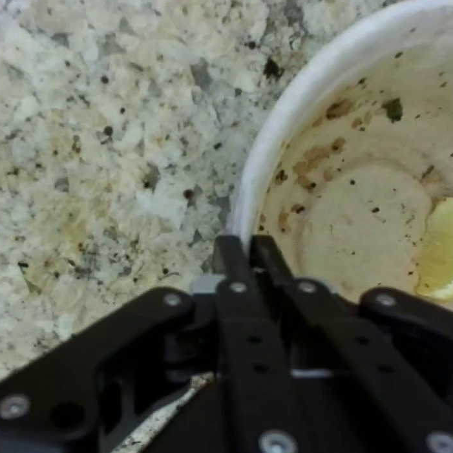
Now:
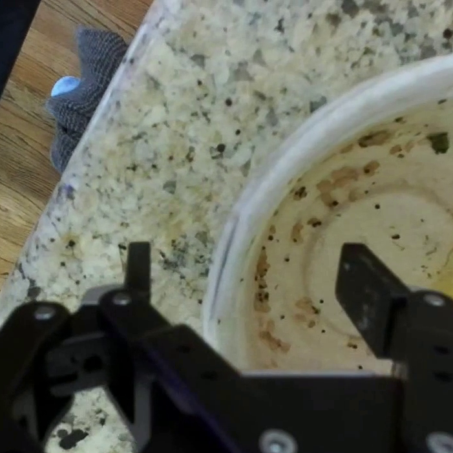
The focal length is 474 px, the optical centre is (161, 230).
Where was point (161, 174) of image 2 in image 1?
[48, 172]
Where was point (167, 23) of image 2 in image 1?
[16, 4]
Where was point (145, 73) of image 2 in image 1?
[3, 63]
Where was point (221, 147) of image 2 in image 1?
[109, 129]
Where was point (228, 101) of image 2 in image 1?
[104, 79]
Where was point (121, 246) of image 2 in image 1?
[21, 264]
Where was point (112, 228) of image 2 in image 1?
[6, 246]
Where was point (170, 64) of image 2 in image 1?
[29, 48]
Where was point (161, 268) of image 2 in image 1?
[73, 278]
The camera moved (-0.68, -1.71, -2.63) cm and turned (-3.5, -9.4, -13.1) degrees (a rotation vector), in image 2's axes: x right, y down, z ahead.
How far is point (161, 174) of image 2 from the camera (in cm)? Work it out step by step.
In image 1: (48, 172)
Lens distortion: small
Corrected for the turn = (48, 172) rotated by (3.5, 9.4, 13.1) degrees = (145, 129)
Shift in y = 129 - 174 = -45 px
Pixels from centre = 129 - 230 = -101 px
Depth = (focal length * move down - pixels from centre * move ahead) / shift = (474 * (-1.71) - (-101) * (-2.63)) / (-45) = (-810.54 - 265.63) / (-45) = -1076.17 / (-45) = 23.9 cm
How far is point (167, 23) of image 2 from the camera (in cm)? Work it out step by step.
In image 1: (16, 4)
Lens distortion: small
Corrected for the turn = (16, 4) rotated by (3.5, 9.4, 13.1) degrees = (151, -44)
Shift in y = -44 - 23 = -67 px
Pixels from centre = -44 - 230 = -274 px
Depth = (focal length * move down - pixels from centre * move ahead) / shift = (474 * (-1.71) - (-274) * (-2.63)) / (-67) = (-810.54 - 720.62) / (-67) = -1531.16 / (-67) = 22.9 cm
